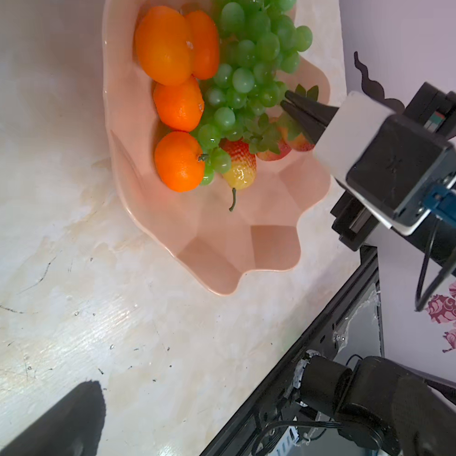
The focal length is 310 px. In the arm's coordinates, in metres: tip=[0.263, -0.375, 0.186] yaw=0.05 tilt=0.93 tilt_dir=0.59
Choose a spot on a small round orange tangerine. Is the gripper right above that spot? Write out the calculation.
Small round orange tangerine: pixel (206, 39)
Spot straight below the gripper: (54, 300)
Error right in the picture ≈ 0.084 m
Error up in the picture ≈ 0.171 m
Picture right, in the arm's axes = (cos(yaw), sin(yaw)) = (cos(0.05), sin(0.05)) = (0.999, 0.050)
Picture up, in the arm's axes = (-sin(yaw), cos(yaw)) = (-0.050, 0.999)
Move = error right × picture right + error up × picture up = 0.084 × (0.999, 0.050) + 0.171 × (-0.050, 0.999) = (0.075, 0.175) m
Target = tip + move = (0.263, -0.375) + (0.075, 0.175) = (0.338, -0.200) m
Distance to move = √(0.075² + 0.175²) = 0.190 m
Lined up (within 0.02 m)? 0.190 ≥ 0.02, so no
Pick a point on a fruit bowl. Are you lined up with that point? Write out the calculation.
Fruit bowl: pixel (224, 243)
Spot straight below the gripper: (54, 300)
Error right in the picture ≈ 0.126 m
Error up in the picture ≈ 0.029 m
Picture right, in the arm's axes = (cos(yaw), sin(yaw)) = (cos(0.05), sin(0.05)) = (0.999, 0.050)
Picture up, in the arm's axes = (-sin(yaw), cos(yaw)) = (-0.050, 0.999)
Move = error right × picture right + error up × picture up = 0.126 × (0.999, 0.050) + 0.029 × (-0.050, 0.999) = (0.124, 0.035) m
Target = tip + move = (0.263, -0.375) + (0.124, 0.035) = (0.387, -0.340) m
Distance to move = √(0.124² + 0.035²) = 0.129 m
Lined up (within 0.02 m)? 0.129 ≥ 0.02, so no
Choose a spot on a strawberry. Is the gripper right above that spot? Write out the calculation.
Strawberry: pixel (239, 175)
Spot straight below the gripper: (54, 300)
Error right in the picture ≈ 0.141 m
Error up in the picture ≈ 0.085 m
Picture right, in the arm's axes = (cos(yaw), sin(yaw)) = (cos(0.05), sin(0.05)) = (0.999, 0.050)
Picture up, in the arm's axes = (-sin(yaw), cos(yaw)) = (-0.050, 0.999)
Move = error right × picture right + error up × picture up = 0.141 × (0.999, 0.050) + 0.085 × (-0.050, 0.999) = (0.137, 0.092) m
Target = tip + move = (0.263, -0.375) + (0.137, 0.092) = (0.400, -0.283) m
Distance to move = √(0.137² + 0.092²) = 0.165 m
Lined up (within 0.02 m)? 0.165 ≥ 0.02, so no
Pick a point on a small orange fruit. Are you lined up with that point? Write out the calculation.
Small orange fruit: pixel (163, 35)
Spot straight below the gripper: (54, 300)
Error right in the picture ≈ 0.044 m
Error up in the picture ≈ 0.155 m
Picture right, in the arm's axes = (cos(yaw), sin(yaw)) = (cos(0.05), sin(0.05)) = (0.999, 0.050)
Picture up, in the arm's axes = (-sin(yaw), cos(yaw)) = (-0.050, 0.999)
Move = error right × picture right + error up × picture up = 0.044 × (0.999, 0.050) + 0.155 × (-0.050, 0.999) = (0.036, 0.157) m
Target = tip + move = (0.263, -0.375) + (0.036, 0.157) = (0.299, -0.218) m
Distance to move = √(0.036² + 0.157²) = 0.161 m
Lined up (within 0.02 m)? 0.161 ≥ 0.02, so no
